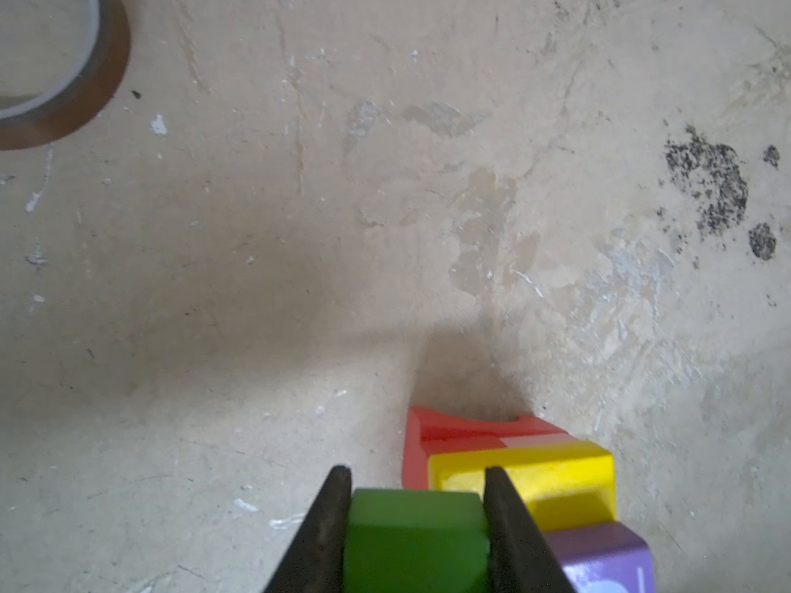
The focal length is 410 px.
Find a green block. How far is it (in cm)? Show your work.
Pixel: (416, 551)
Opposite edges: (344, 558), (488, 558)
Size in the image = 488 - 344 = 144 px
Physical size: about 2.5 cm
Depth = focal length * physical size / size in the image = 410 * 2.5 / 144 = 7.1 cm
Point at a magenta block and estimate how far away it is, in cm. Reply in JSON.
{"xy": [605, 557], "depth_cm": 11.0}
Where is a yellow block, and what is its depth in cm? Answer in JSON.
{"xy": [565, 474], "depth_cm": 12.5}
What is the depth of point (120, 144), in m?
0.170
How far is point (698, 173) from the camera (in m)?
0.222
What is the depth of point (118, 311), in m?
0.162
